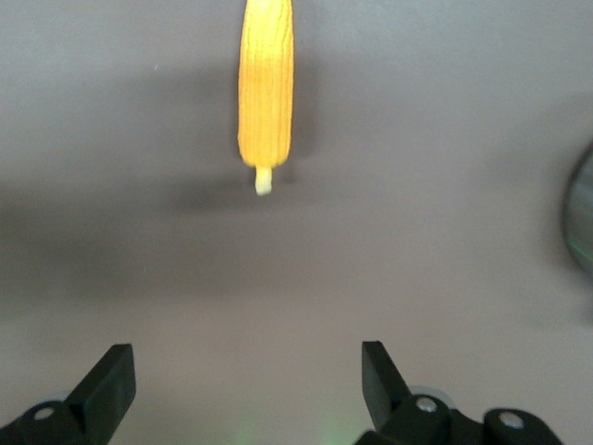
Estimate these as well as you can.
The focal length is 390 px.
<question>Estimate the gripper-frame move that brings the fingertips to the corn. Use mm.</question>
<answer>Move the gripper 6 mm to the right, 158 mm up and 179 mm forward.</answer>
